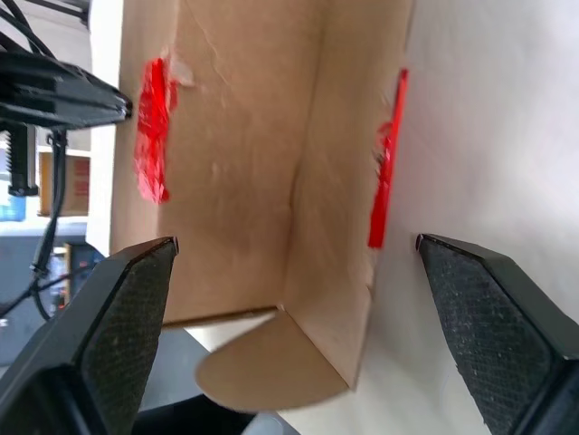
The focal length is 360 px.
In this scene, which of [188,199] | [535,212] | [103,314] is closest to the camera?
[103,314]

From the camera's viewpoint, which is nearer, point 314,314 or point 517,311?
point 517,311

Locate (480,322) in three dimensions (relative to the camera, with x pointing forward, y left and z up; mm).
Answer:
(72, -40, -21)

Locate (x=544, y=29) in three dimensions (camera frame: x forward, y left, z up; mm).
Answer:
(80, -60, 43)

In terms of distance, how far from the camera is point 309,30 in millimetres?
121

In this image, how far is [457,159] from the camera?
0.095 m

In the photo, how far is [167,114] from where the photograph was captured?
0.326 feet

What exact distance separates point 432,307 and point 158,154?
3.47 inches

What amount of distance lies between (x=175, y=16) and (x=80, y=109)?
3.21 inches

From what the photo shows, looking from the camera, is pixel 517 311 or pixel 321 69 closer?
pixel 517 311

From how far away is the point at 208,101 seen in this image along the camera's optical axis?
0.105 m

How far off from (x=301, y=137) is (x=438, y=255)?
0.066 m

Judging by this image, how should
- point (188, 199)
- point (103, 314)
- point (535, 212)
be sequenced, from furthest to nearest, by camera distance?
1. point (188, 199)
2. point (535, 212)
3. point (103, 314)

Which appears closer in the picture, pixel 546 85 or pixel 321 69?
pixel 546 85

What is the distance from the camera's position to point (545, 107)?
3.15 inches

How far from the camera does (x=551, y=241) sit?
79mm

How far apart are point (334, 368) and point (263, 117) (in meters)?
0.086

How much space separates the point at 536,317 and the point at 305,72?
10.0cm

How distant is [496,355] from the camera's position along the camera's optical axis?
0.068 m

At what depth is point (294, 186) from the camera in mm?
136

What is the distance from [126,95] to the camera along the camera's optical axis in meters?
0.153

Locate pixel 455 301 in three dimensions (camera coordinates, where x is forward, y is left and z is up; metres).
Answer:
(0.082, -0.040, -0.019)
